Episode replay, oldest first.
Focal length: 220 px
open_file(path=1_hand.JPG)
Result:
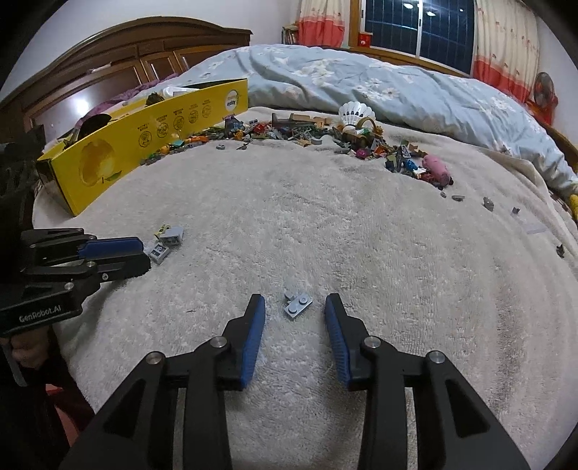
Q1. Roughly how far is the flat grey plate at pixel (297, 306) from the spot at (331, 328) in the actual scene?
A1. About 2.5 cm apart.

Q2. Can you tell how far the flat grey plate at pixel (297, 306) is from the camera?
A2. It's roughly 11.7 cm from the lens.

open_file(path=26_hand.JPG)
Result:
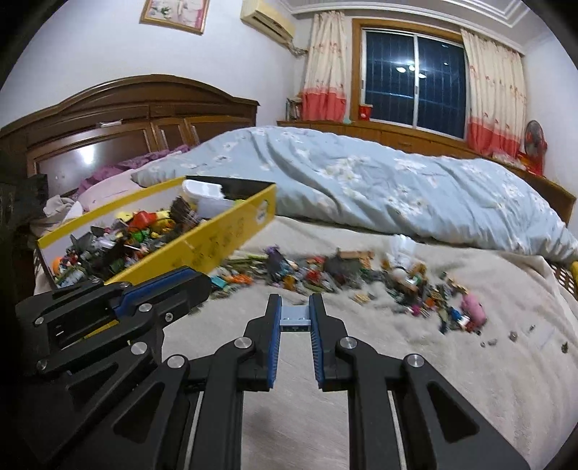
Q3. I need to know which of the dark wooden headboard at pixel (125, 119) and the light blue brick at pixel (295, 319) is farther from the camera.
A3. The dark wooden headboard, by depth.

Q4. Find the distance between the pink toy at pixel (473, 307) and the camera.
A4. Around 24.2 cm.

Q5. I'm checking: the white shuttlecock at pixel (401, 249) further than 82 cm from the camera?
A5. No.

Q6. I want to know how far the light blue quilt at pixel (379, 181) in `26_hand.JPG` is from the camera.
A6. Its depth is about 56.0 cm.

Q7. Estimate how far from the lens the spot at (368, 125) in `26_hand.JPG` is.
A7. Its depth is about 204.0 cm.

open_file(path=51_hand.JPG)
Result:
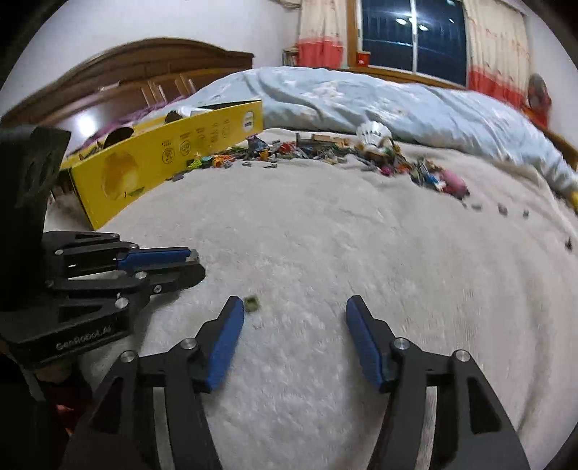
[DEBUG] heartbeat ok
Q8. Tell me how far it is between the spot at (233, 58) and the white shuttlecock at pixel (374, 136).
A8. That's roughly 182.6 cm.

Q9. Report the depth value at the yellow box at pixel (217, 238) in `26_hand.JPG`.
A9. Maybe 33.6 cm.

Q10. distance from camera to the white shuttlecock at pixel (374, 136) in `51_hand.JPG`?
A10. That's 34.0 cm.

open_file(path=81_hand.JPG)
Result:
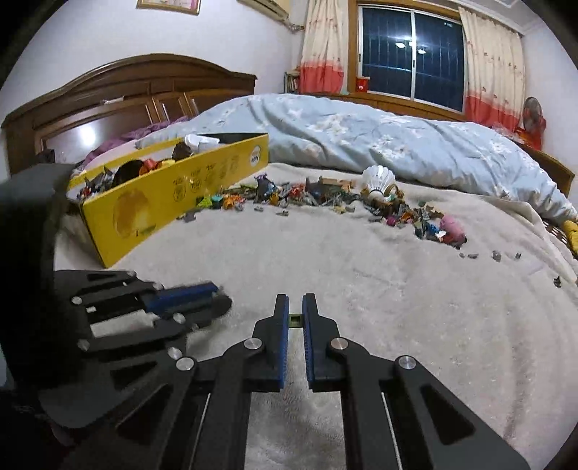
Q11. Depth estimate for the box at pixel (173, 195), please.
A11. Estimated at 29.8 cm.

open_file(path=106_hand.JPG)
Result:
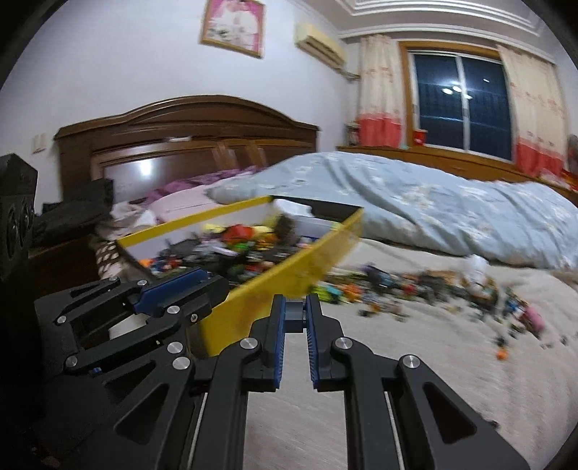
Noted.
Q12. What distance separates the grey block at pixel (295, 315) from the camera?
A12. Estimated at 10.8 cm.

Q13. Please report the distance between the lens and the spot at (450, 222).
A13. About 48.4 cm from the camera.

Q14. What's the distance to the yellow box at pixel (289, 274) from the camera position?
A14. Roughly 27.6 cm from the viewpoint.

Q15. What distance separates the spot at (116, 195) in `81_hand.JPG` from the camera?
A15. 19.9 cm from the camera.

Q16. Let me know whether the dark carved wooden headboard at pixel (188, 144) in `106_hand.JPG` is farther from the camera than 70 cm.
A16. Yes.

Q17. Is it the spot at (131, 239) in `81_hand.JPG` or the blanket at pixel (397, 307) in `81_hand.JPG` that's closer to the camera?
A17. The blanket at pixel (397, 307) in `81_hand.JPG` is closer to the camera.

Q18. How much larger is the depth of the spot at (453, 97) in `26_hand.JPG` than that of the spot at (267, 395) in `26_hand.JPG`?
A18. It's 155.0 cm deeper.

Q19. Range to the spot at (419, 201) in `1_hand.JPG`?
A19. That's 18.9 cm.

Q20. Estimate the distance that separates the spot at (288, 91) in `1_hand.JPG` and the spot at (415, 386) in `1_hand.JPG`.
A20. Around 58.6 cm.

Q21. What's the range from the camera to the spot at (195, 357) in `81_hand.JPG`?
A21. 13.5 cm or so.

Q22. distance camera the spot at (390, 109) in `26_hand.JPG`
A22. Depth: 217.2 cm.

